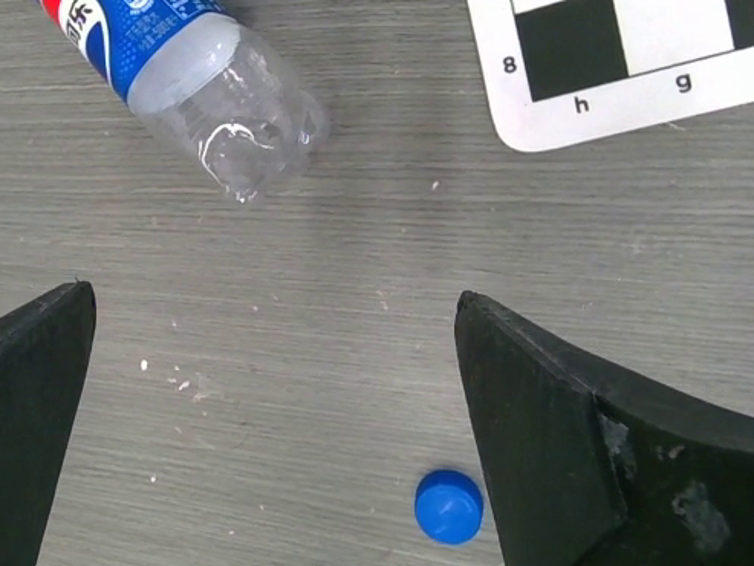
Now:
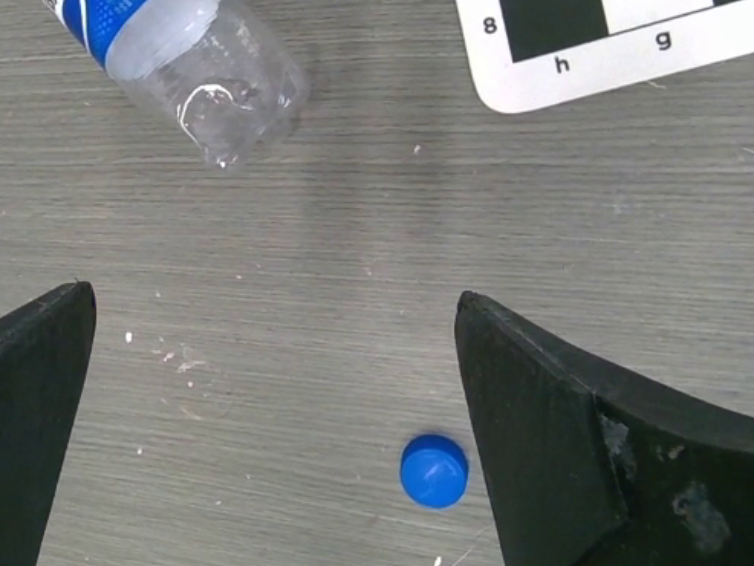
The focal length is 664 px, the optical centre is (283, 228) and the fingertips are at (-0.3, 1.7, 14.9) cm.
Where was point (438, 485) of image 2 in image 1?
[453, 522]
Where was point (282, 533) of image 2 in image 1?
[295, 564]
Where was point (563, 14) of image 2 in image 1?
[583, 55]
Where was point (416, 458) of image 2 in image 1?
[431, 493]
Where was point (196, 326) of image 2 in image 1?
[212, 356]
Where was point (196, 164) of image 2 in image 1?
[213, 195]
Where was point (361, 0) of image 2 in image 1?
[381, 37]
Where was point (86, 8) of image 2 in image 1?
[109, 45]
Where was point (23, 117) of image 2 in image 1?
[43, 145]
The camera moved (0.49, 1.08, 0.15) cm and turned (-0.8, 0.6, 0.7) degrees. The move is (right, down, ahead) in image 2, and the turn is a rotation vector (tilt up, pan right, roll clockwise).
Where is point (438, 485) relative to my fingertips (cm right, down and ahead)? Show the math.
Match in image 1: (453, 522)
Lens distortion: small
With the camera's turn undone = (453, 522) rotated by (0.8, -0.6, -0.7) degrees = (448, 508)
Disparity in y = 508 − 485 = 23 px
Pixels from centre = 508 − 228 = 280 px
Depth = (focal length × move down − pixels from centre × move ahead) ÷ disparity = (664 × 1.08 − 280 × 0.15) ÷ 23 = (717.12 − 42) ÷ 23 = 675.12 ÷ 23 = 29.4 cm
Right of the camera = (x − centre x) × depth ÷ focal length = (438 − 283) × 29.4 ÷ 664 = 6.9 cm
Down from the camera = (y − centre y) × depth ÷ focal length = (485 − 228) × 29.4 ÷ 664 = 11.4 cm
Offset = (right, down, depth) − fingertips = (6.9, 11.4, 29.4) − (-0.3, 1.7, 14.9) = (7.2, 9.7, 14.5) cm
Would the fingertips close on that exact spot? no
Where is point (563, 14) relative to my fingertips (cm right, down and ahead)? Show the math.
Match in image 1: (583, 55)
Lens distortion: small
With the camera's turn undone = (583, 55) rotated by (0.8, -0.6, -0.7) degrees = (574, 42)
Disparity in y = 42 − 14 = 28 px
Pixels from centre = 42 − 228 = -186 px
Depth = (focal length × move down − pixels from centre × move ahead) ÷ disparity = (664 × 1.08 − (-186) × 0.15) ÷ 28 = (717.12 − (-27.9)) ÷ 28 = 745.02 ÷ 28 = 26.6 cm
Right of the camera ≈ 11.3 cm
Down from the camera ≈ -8.7 cm
Offset = (right, down, depth) − fingertips = (11.3, -8.7, 26.6) − (-0.3, 1.7, 14.9) = (11.6, -10.4, 11.7) cm
Would the fingertips close on that exact spot? no
